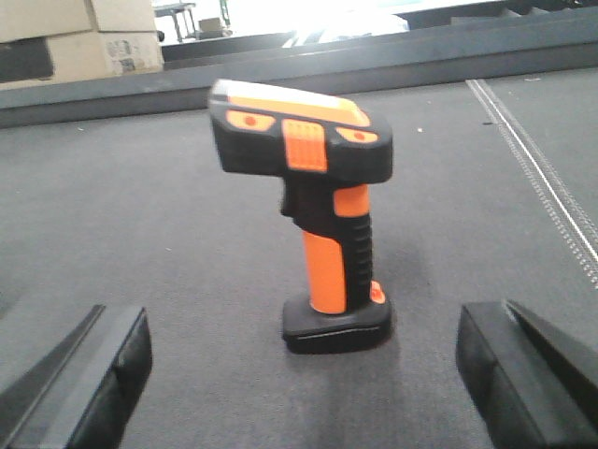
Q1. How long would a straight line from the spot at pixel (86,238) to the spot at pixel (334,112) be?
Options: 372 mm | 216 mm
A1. 372 mm

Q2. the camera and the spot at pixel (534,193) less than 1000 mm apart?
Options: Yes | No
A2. Yes

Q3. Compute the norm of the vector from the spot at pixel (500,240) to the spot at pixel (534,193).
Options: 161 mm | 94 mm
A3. 94 mm

